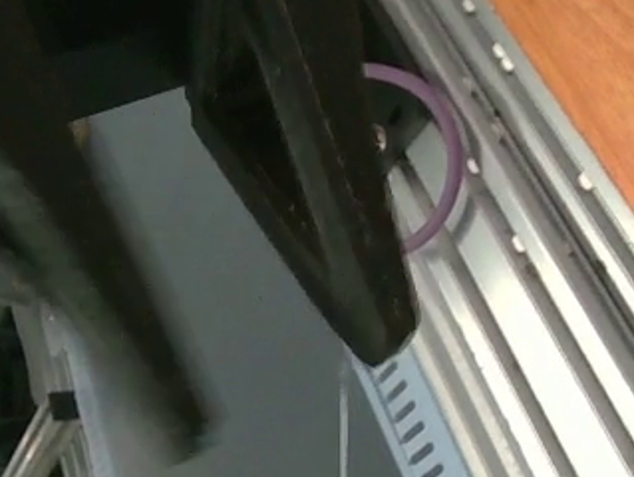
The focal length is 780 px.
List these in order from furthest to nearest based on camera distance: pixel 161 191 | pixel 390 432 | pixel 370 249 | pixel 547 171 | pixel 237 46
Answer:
pixel 161 191 → pixel 390 432 → pixel 547 171 → pixel 237 46 → pixel 370 249

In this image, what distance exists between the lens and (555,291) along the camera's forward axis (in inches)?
12.19

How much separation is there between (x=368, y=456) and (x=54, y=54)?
0.298 metres

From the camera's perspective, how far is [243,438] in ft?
1.613

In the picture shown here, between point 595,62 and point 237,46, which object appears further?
point 595,62

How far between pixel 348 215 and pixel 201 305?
438 millimetres

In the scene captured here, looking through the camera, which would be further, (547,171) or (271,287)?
(271,287)

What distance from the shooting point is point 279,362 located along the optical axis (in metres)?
0.463

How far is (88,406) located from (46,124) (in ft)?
2.181

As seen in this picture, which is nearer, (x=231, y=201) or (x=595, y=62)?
(x=595, y=62)

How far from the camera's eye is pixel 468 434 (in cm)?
33.8

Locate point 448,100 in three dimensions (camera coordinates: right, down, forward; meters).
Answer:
(0.059, -0.062, 0.358)

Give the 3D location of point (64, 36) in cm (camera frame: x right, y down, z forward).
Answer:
(-4.3, -3.4, 13.8)

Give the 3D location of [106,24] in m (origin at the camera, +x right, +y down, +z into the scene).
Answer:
(-0.037, -0.037, 0.141)

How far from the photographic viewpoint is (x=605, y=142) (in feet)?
0.962

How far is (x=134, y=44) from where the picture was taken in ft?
0.486

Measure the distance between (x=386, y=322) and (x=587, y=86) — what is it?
0.704 ft

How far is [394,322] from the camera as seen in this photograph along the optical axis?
0.398 ft

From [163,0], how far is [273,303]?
0.336 m

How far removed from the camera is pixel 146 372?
4.19 inches

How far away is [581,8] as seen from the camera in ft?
1.001

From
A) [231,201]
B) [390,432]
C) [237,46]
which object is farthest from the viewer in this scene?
[231,201]

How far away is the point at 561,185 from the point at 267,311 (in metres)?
0.218
